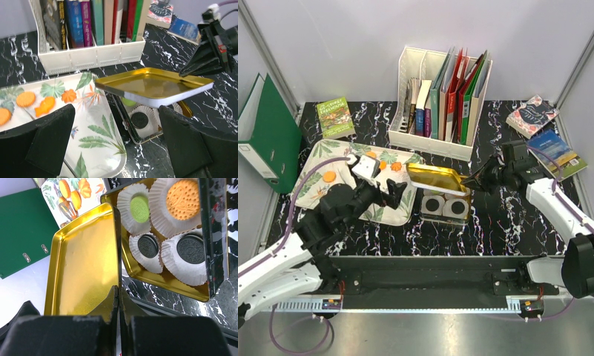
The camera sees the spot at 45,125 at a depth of 89 mm.
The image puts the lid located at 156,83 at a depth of 302 mm.
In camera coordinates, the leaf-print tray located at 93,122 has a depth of 389 mm.
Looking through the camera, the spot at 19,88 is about 412 mm away.
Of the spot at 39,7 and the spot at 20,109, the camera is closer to the spot at 20,109.
